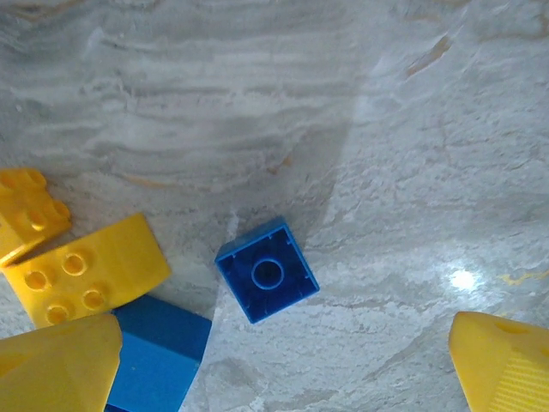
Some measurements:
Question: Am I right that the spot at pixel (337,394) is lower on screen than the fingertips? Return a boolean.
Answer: True.

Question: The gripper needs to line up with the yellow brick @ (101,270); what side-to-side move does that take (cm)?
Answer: It comes to 7.2 cm to the left.

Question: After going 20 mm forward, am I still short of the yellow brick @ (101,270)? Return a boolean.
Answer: true

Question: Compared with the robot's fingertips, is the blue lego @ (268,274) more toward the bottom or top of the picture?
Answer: The blue lego @ (268,274) is closer to the top edge than the robot's fingertips.

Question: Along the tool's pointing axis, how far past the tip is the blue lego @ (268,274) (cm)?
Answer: 4.6 cm along the approach axis.

